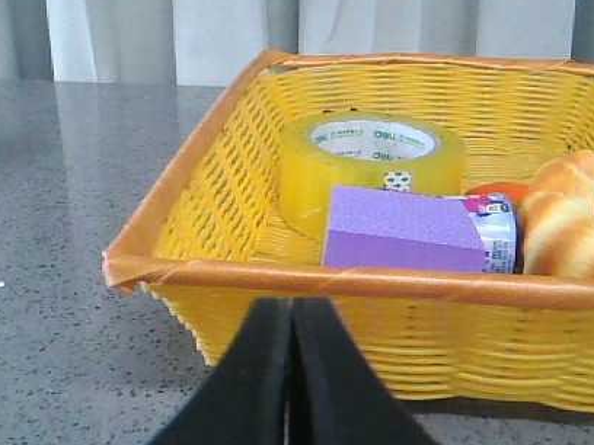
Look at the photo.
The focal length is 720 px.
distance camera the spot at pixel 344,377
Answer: roughly 9 centimetres
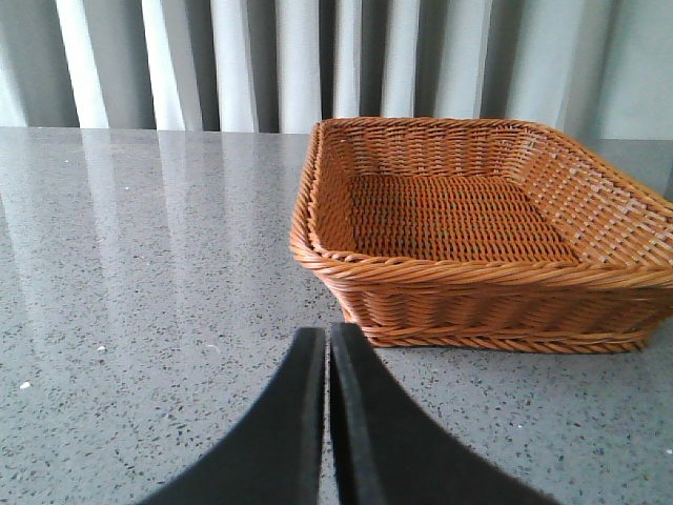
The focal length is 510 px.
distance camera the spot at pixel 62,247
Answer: roughly 42 centimetres
